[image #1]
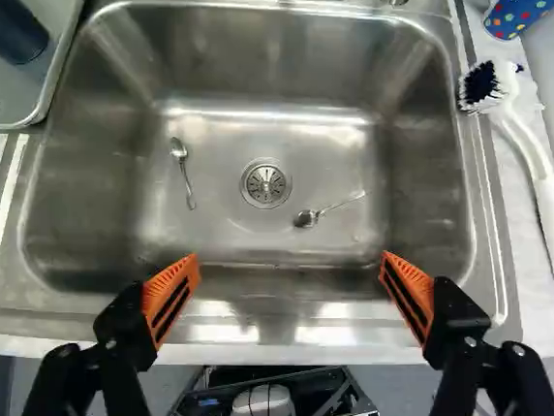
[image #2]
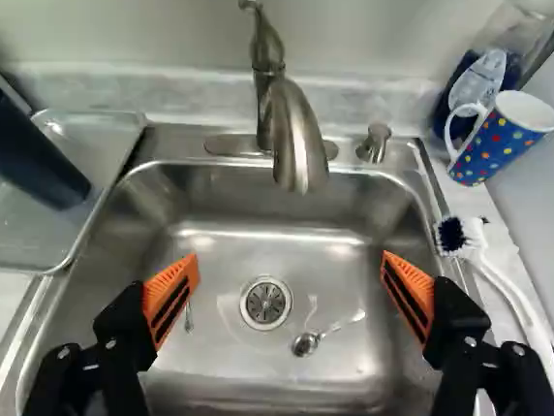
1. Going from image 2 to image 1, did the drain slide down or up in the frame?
up
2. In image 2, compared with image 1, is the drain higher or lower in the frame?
lower
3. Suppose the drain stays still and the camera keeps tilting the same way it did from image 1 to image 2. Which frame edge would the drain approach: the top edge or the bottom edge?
the bottom edge
